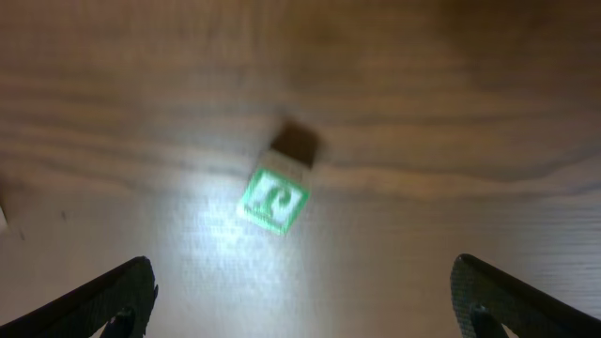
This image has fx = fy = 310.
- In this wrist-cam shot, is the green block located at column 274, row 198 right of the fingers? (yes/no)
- no
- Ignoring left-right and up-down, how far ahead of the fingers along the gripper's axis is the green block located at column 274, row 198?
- Something like 2.5 inches.
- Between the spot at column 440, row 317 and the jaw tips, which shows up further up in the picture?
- The jaw tips are further up in the picture.
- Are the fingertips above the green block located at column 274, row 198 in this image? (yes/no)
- No.
